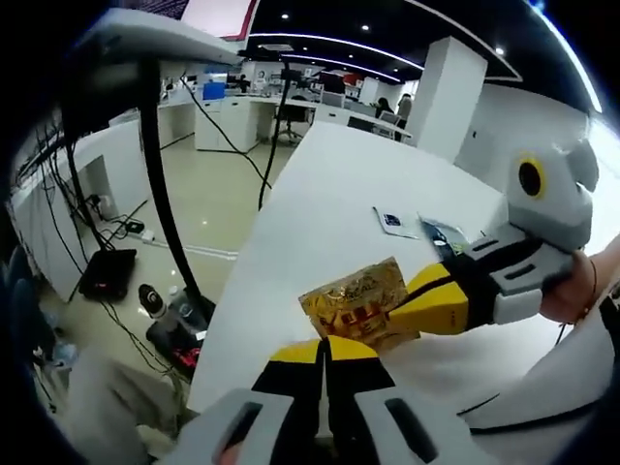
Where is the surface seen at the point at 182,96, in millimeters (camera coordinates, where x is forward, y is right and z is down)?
(1789, -1913, -2078)

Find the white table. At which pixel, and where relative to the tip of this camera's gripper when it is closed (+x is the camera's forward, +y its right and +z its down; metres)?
(329, 194), offset (0.166, 0.017, -0.124)

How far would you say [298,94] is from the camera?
2.71 meters

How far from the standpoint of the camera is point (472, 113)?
5.811 ft

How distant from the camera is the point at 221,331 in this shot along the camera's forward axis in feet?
0.38

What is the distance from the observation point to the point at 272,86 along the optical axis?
12.388 feet

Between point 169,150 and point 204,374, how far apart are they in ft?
10.70

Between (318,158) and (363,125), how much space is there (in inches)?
100.82

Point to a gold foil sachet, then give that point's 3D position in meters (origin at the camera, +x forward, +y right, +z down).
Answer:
(356, 298), at (0.115, 0.022, 0.031)

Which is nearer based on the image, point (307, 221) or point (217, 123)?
point (307, 221)

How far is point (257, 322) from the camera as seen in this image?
129mm

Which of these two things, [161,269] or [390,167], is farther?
[161,269]

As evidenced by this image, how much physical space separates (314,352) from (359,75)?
608.2 cm

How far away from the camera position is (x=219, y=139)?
2.09 meters

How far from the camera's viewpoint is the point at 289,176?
0.31 metres

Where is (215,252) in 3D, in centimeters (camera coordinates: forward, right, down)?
(107.4, -60.0, 4.1)

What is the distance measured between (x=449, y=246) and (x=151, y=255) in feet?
4.55

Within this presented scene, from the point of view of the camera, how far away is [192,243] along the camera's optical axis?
1.08 metres

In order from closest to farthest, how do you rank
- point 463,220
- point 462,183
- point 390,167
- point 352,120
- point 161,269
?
point 463,220 → point 390,167 → point 462,183 → point 161,269 → point 352,120
